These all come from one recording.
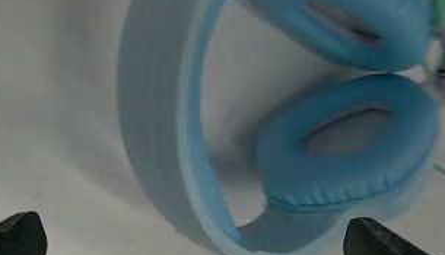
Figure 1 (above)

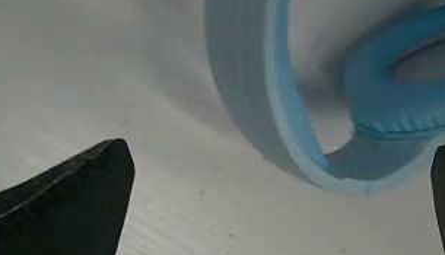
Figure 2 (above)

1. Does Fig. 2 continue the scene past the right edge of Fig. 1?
no
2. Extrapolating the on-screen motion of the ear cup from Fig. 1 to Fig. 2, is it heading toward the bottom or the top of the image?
the top
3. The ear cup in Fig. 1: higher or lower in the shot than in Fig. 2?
lower
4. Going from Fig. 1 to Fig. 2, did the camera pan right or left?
left
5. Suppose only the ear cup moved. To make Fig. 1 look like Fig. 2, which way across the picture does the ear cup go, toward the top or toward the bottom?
toward the top
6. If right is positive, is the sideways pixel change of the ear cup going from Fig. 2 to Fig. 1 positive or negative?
negative
